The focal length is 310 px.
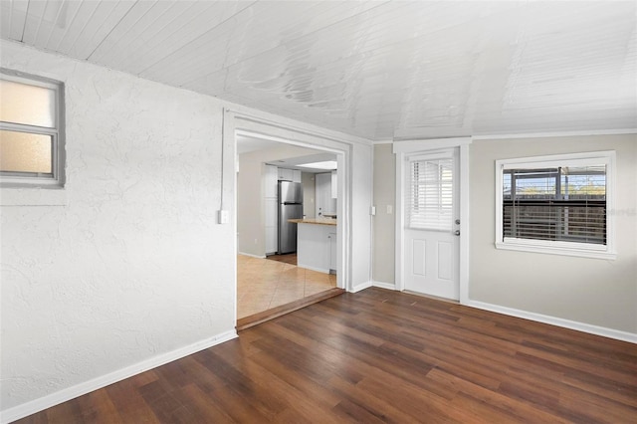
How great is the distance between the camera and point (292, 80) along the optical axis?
238cm

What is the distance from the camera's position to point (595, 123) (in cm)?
312

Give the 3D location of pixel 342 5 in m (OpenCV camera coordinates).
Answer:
(0.11, -0.94, 1.43)

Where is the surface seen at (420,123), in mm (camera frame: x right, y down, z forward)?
(1179, -1018, 3619)

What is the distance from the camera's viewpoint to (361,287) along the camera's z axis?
4.77 m

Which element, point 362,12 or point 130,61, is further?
point 130,61

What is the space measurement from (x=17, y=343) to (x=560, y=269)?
4839 mm

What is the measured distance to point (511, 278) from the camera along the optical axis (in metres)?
3.81

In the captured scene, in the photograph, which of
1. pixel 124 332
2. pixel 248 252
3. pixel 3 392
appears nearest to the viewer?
pixel 3 392

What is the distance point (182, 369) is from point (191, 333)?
1.07ft

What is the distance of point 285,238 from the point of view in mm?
7836

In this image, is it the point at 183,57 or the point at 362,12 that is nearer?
the point at 362,12

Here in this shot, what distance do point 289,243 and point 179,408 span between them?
592 cm

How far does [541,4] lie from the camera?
1387 mm

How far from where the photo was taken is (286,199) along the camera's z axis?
25.6 ft

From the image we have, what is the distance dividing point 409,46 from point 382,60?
222mm

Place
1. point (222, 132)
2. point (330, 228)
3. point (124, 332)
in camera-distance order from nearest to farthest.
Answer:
point (124, 332) → point (222, 132) → point (330, 228)

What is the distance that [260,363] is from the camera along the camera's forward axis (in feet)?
8.48

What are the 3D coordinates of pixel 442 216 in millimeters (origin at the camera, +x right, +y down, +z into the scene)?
(1735, 63, 4383)

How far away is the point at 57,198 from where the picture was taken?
2.06 m

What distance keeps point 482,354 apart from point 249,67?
3.05 metres

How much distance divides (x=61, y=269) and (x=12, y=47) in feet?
4.55

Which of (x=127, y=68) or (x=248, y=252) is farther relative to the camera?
(x=248, y=252)
